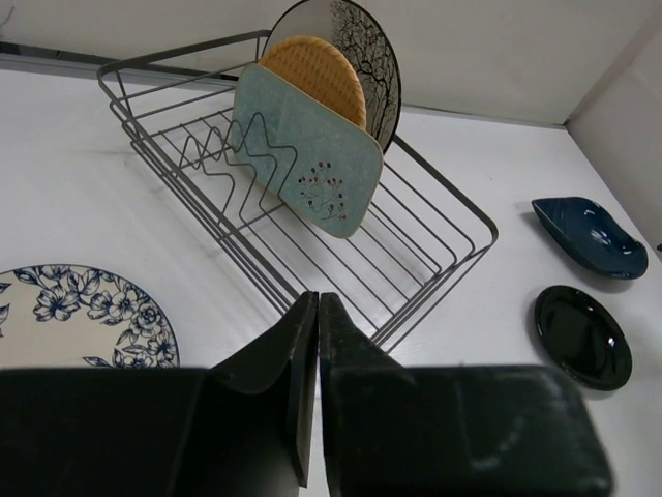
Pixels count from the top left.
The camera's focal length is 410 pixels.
Query: Tell me how much farther the gripper must advance to line up with the rack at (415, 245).
Result: 10.8 inches from the fingertips.
Query: Please say if the rack is on the left or right of the tool.
Result: Should be right.
